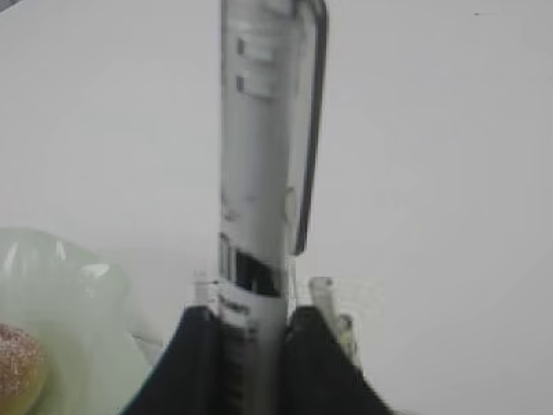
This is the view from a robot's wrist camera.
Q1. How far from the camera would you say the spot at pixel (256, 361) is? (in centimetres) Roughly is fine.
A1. 11 centimetres

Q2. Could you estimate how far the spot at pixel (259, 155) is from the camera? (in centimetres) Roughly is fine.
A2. 10 centimetres

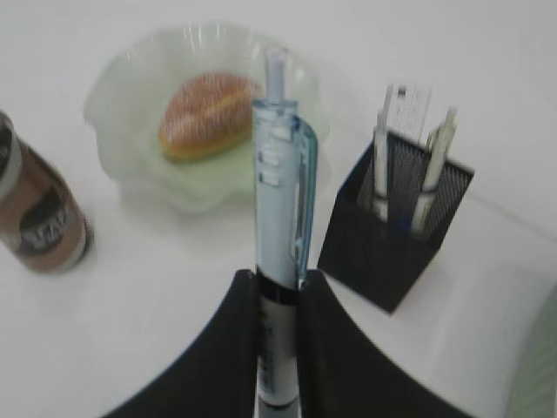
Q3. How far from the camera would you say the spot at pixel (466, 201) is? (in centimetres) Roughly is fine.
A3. 42 centimetres

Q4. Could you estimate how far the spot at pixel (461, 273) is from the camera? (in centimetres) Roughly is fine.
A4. 37 centimetres

